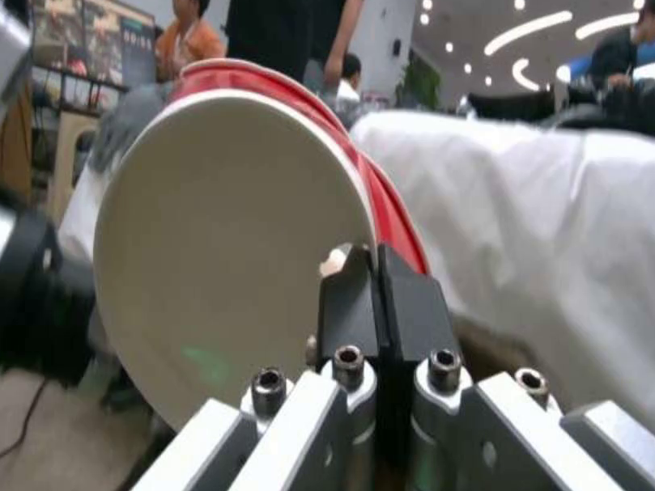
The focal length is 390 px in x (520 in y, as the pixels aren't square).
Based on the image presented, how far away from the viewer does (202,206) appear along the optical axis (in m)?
0.16

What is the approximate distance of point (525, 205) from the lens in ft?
1.17

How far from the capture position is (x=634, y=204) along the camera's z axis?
31.8 centimetres

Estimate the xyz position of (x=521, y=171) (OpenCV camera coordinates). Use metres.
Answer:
(0.183, -0.052, 0.366)

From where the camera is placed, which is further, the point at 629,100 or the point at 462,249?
the point at 629,100

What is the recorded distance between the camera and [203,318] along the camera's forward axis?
172 millimetres

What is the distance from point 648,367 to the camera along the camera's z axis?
29.1 centimetres

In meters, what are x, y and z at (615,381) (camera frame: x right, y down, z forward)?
(0.226, 0.080, 0.300)

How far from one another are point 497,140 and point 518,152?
2.3 centimetres

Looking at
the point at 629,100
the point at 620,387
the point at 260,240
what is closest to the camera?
the point at 260,240

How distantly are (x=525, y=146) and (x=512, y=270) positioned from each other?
9.7cm

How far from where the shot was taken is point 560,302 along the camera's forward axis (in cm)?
32.7

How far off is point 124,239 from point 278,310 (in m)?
0.07

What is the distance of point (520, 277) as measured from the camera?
1.134 ft

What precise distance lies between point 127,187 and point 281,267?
2.55 inches

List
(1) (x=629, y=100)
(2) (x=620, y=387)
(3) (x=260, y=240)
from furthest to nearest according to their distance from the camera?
1. (1) (x=629, y=100)
2. (2) (x=620, y=387)
3. (3) (x=260, y=240)

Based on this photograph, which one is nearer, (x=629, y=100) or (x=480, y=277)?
(x=480, y=277)

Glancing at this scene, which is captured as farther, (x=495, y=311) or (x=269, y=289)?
(x=495, y=311)

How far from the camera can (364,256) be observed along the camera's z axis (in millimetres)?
143

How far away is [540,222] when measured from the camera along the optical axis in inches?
13.63

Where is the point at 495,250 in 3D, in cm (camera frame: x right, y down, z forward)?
(15.6, 0.3, 36.0)

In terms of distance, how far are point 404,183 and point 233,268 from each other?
0.923 ft

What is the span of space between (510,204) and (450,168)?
64 millimetres
